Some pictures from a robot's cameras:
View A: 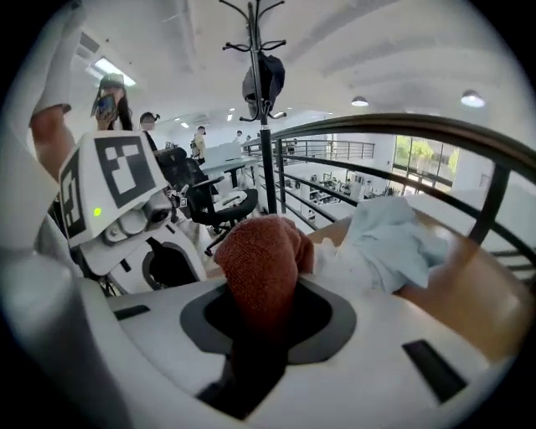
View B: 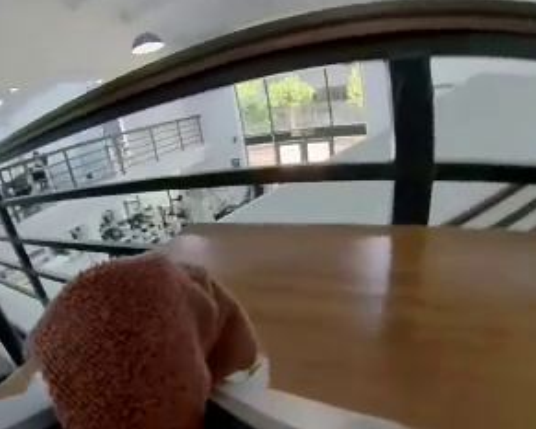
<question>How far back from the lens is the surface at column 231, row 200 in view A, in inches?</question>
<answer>43.7</answer>
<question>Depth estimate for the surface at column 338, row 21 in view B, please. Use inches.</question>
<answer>14.9</answer>
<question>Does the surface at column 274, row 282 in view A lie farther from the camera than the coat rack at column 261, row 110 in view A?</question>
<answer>No</answer>
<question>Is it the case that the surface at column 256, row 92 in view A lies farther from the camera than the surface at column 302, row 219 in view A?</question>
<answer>No</answer>
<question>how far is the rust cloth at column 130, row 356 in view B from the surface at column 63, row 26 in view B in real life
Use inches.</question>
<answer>245.9</answer>
